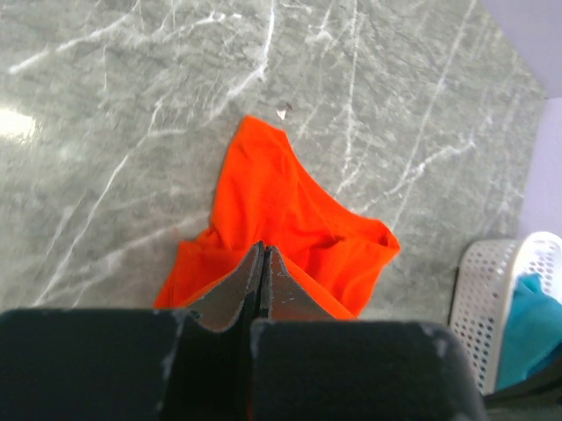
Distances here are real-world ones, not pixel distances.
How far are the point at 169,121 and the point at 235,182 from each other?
0.068m

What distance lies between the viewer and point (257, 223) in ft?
0.969

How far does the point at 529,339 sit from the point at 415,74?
358 mm

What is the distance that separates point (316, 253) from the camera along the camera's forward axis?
33.5cm

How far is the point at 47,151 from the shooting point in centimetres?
21.3

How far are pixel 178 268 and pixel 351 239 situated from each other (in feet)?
0.576

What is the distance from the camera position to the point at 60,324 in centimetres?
3.3

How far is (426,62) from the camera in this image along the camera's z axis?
435 mm

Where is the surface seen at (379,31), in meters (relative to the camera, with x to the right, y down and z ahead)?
(0.111, -0.202, 0.378)

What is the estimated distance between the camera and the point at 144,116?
24.4cm

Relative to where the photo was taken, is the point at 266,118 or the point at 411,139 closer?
the point at 266,118

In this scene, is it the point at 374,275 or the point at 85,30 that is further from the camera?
the point at 374,275

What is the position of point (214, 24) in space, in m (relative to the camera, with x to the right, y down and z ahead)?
(-0.051, -0.147, 0.267)

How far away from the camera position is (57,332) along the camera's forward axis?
0.032 meters

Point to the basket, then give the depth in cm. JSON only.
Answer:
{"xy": [492, 298], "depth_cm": 47.9}

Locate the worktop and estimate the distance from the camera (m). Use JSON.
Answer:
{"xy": [114, 132], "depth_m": 0.234}

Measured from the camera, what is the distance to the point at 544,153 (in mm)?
689

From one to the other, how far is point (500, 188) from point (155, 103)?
0.599m

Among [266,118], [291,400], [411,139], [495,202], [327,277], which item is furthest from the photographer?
[495,202]
